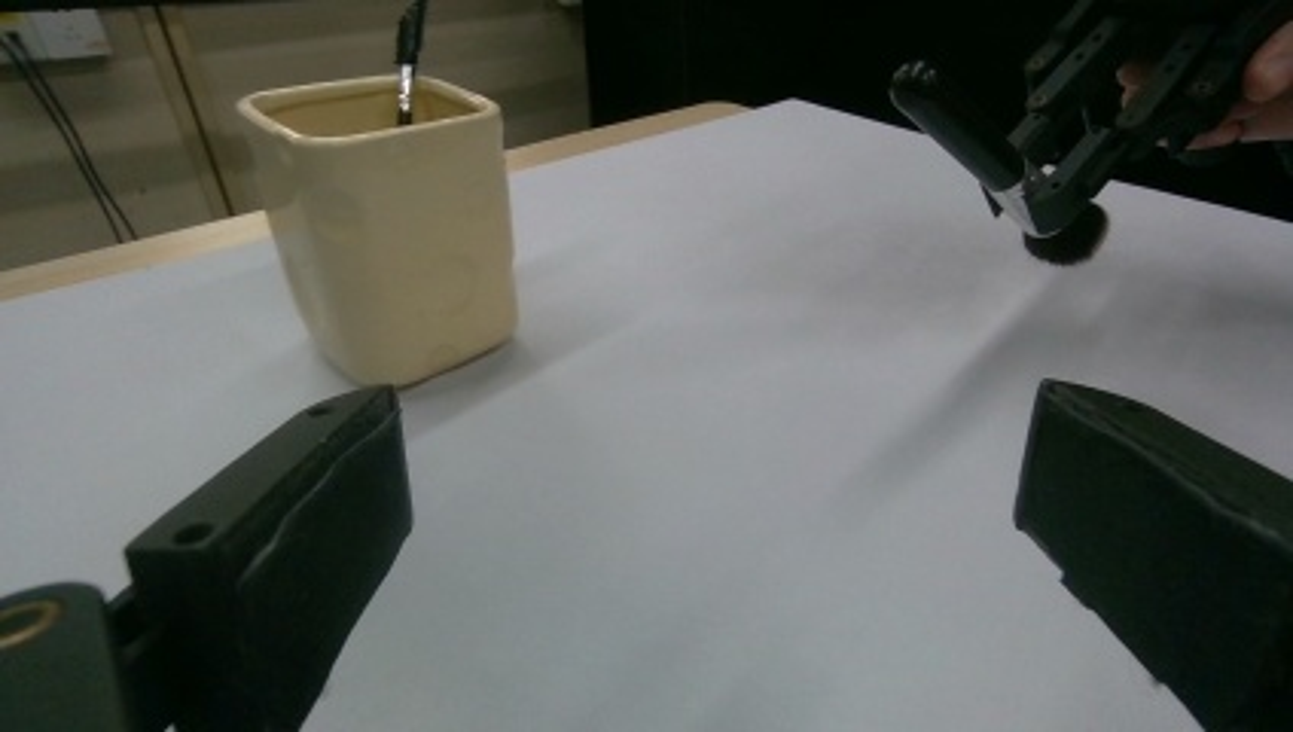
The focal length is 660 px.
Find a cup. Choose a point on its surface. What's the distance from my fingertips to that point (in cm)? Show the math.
Where the fingertips would meet: pixel (703, 409), depth ≈ 11.4 cm
Cup: pixel (382, 190), depth ≈ 23.2 cm
Forward = object depth - fingertip depth = 23.2 - 11.4 = 11.8 cm
Right of the fingertips ≈ -10.3 cm
Down from the fingertips ≈ -6.9 cm
Straight-line distance = √(forward² + right² + down²) = √(11.8² + (-10.3)² + (-6.9)²) = 17.1 cm
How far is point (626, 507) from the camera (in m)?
0.237
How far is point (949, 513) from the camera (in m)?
0.240
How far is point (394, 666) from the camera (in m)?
0.185
